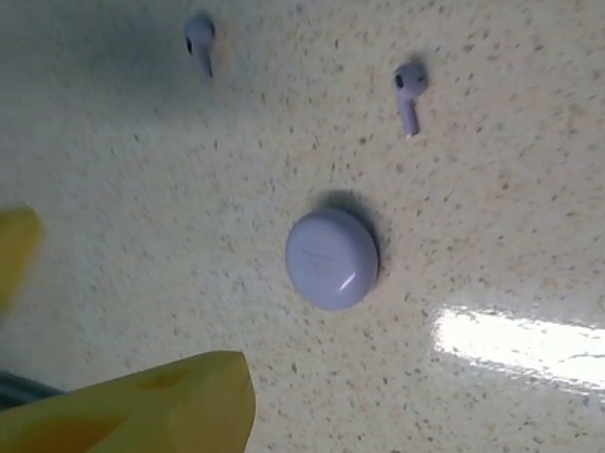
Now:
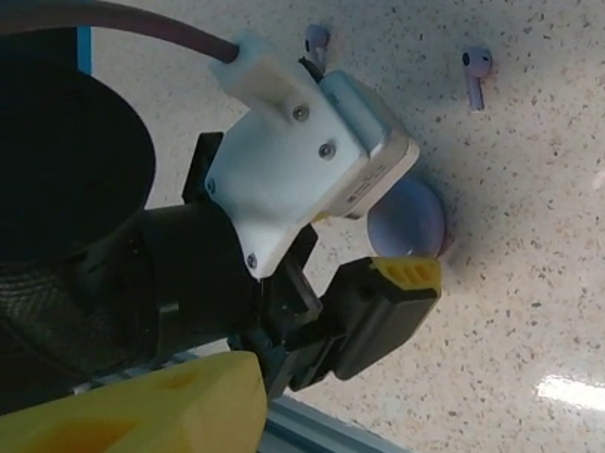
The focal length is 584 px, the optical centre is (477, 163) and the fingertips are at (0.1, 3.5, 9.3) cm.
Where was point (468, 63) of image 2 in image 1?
[402, 84]
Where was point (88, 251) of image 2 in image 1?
out of view
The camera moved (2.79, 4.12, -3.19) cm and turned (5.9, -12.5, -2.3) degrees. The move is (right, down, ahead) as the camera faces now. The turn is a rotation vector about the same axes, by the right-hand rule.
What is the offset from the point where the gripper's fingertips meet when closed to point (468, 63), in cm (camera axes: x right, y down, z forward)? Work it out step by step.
In image 1: (402, 84)
Lens distortion: small
With the camera's turn undone = (402, 84) rotated by (-5.9, 12.5, 2.3) degrees = (532, 145)
Shift in y = 145 - 63 = 82 px
Pixels from centre = 145 - 163 = -18 px
Depth = (focal length * move down - pixels from centre * move ahead) / shift = (584 * 4.12 - (-18) * (-3.19)) / 82 = (2406.08 - 57.42) / 82 = 2348.66 / 82 = 28.6 cm
Right of the camera = (x - centre x) * depth / focal length = (468 - 477) * 28.6 / 584 = -0.4 cm
Down from the camera = (y - centre y) * depth / focal length = (63 - 163) * 28.6 / 584 = -4.9 cm
From the fingertips = (right, down, depth) - fingertips = (-0.4, -4.9, 28.6) - (0.1, 3.5, 9.3) = (-0.5, -8.4, 19.3) cm
Between the fingers? no
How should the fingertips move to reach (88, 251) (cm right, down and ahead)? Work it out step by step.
In image 1: out of view, so can't triangulate
Depth: about 15.6 cm
Right of the camera = (x - centre x) * depth / focal length = (88 - 477) * 15.6 / 584 = -10.4 cm
Down from the camera = (y - centre y) * depth / focal length = (251 - 163) * 15.6 / 584 = 2.4 cm
From the fingertips = (right, down, depth) - fingertips = (-10.4, 2.4, 15.6) - (0.1, 3.5, 9.3) = (-10.5, -1.1, 6.3) cm
Between the fingers? no
